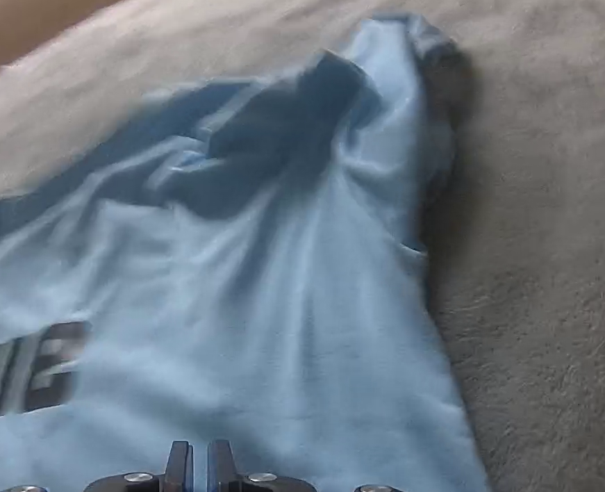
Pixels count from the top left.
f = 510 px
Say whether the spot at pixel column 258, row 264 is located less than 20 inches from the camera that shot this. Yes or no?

Yes

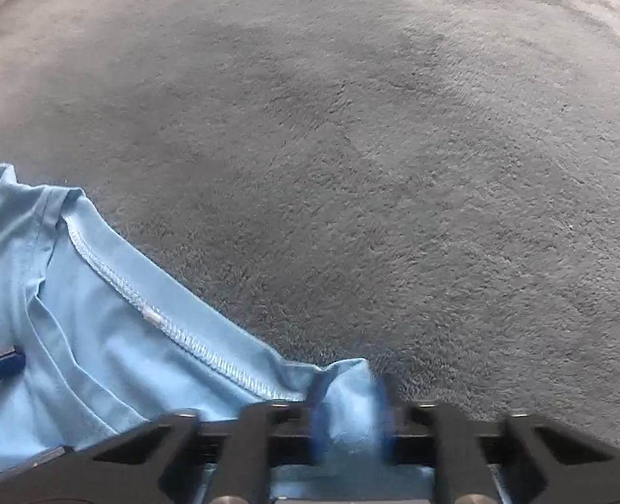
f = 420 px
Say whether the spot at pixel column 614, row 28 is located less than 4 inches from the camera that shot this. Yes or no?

No

